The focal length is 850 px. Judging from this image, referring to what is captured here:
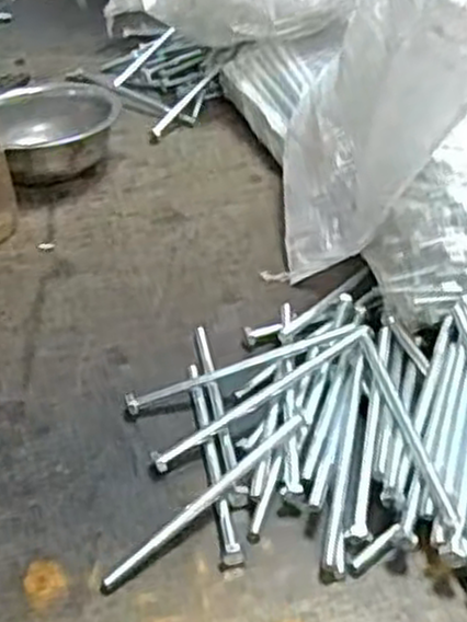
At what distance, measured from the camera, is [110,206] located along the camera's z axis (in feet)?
2.98

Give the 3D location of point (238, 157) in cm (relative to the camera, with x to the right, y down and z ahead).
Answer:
(0.5, -17.9, 99.2)

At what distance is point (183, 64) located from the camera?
3.695ft

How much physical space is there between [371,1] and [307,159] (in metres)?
0.16

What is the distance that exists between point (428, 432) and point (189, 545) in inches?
7.41

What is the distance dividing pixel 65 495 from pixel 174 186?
1.414 ft

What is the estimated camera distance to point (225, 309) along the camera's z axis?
0.78m

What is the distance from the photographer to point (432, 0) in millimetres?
597

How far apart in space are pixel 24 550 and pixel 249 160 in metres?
0.55

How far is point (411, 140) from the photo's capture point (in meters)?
0.69

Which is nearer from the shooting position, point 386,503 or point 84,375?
point 386,503

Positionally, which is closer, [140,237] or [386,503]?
[386,503]

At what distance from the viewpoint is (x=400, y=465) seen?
596 mm

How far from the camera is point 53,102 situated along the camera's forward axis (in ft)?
3.16

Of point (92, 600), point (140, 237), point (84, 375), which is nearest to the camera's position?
point (92, 600)

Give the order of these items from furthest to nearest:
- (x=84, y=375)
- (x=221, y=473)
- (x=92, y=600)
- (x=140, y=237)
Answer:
(x=140, y=237) > (x=84, y=375) > (x=221, y=473) > (x=92, y=600)

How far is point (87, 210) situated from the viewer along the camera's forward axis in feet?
2.96

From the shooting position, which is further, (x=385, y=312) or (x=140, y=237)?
(x=140, y=237)

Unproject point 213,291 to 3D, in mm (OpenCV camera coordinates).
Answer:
(-20, -18, 799)

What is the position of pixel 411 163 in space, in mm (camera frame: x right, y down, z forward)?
(143, -119, 702)

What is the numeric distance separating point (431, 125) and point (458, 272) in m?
0.12

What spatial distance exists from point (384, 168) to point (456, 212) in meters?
0.07

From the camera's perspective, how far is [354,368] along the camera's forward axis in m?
0.69
